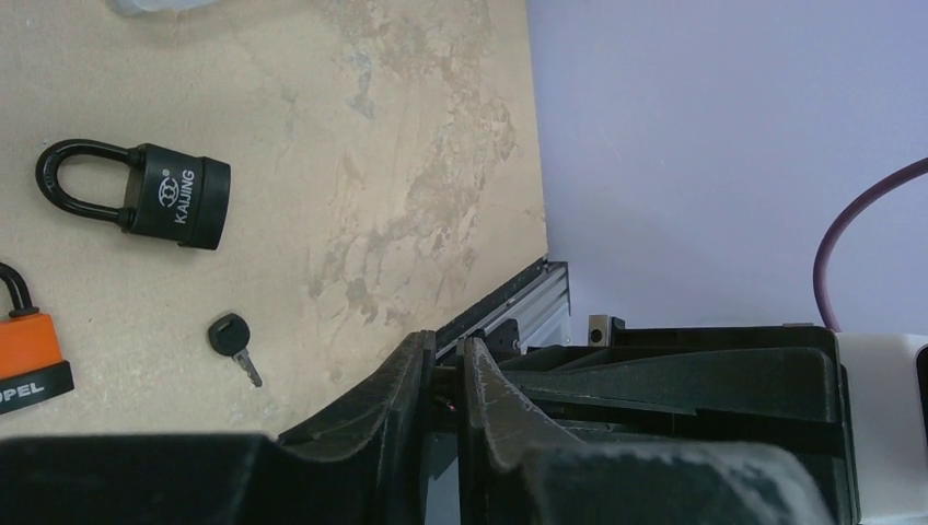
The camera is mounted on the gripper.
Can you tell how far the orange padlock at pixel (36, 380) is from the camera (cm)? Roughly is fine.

23 cm

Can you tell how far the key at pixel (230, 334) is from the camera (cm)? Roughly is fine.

32 cm

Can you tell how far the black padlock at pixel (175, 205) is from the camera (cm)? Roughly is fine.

27 cm

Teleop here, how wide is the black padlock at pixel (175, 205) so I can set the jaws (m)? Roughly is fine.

0.05 m

